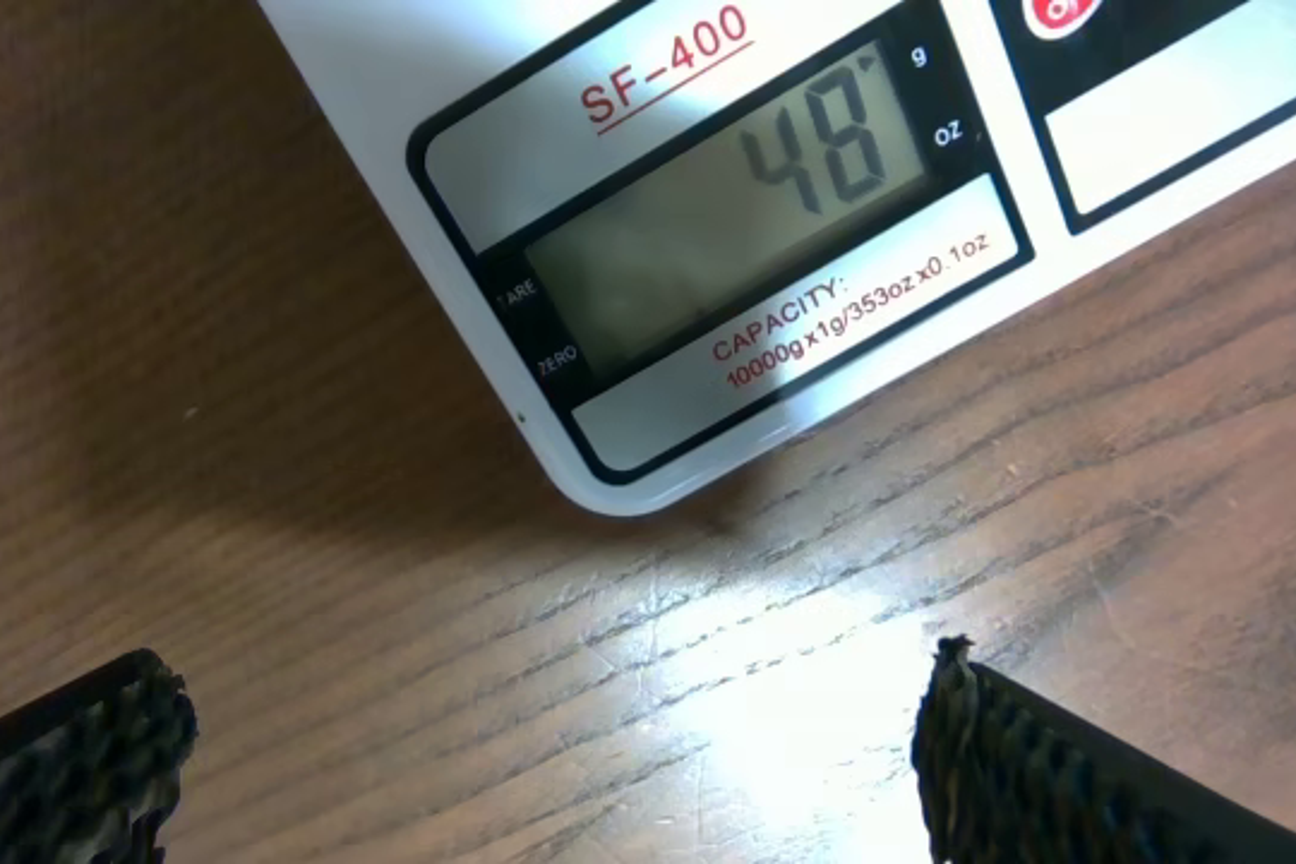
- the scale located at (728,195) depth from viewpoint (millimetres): 102
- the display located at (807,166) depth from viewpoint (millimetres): 102
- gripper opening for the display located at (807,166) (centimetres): 2.0
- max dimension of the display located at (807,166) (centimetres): 5.2
